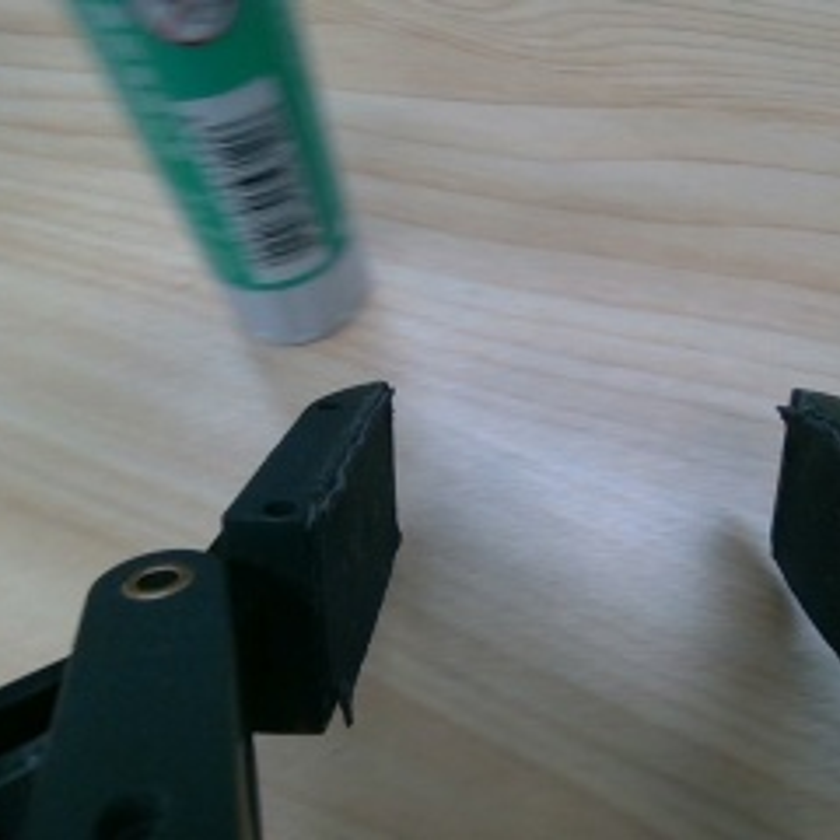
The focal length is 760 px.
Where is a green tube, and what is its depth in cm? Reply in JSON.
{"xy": [239, 166], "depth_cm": 10.0}
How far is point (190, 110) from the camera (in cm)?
9.1
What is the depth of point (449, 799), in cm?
9.7
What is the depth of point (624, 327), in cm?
13.3
